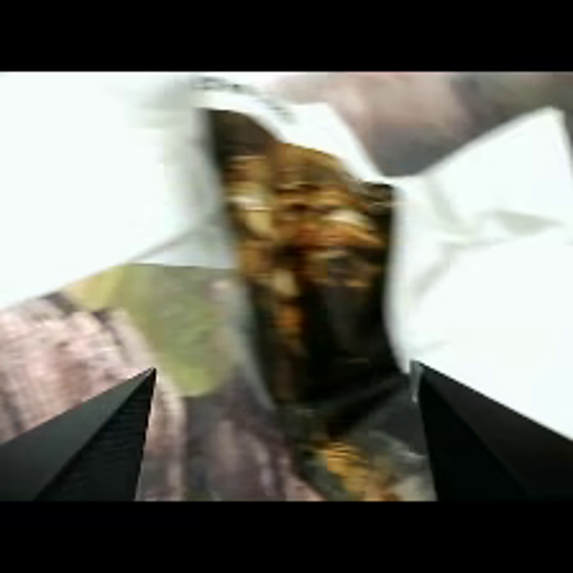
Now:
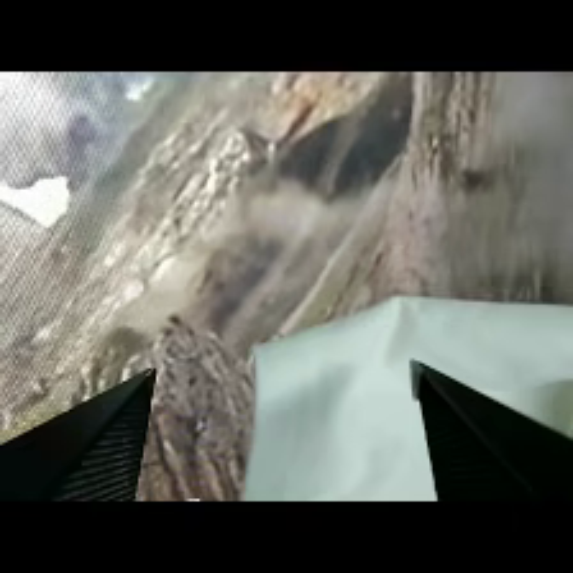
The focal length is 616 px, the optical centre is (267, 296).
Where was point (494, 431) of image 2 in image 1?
on the gripper
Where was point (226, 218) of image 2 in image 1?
out of view
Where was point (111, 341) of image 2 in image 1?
out of view
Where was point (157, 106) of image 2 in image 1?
out of view
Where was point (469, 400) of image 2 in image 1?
on the gripper
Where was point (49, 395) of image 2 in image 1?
out of view
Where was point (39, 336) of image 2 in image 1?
out of view
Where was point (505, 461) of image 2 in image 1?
on the gripper
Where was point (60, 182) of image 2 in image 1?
out of view
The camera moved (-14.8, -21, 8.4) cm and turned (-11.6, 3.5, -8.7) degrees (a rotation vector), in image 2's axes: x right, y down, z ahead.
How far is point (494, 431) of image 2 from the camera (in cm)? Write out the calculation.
Match in image 1: it moves with the camera, so can't triangulate
Depth ≈ 8.8 cm
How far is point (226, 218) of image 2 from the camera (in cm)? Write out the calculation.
Match in image 1: out of view, so can't triangulate
Depth ≈ 17.9 cm
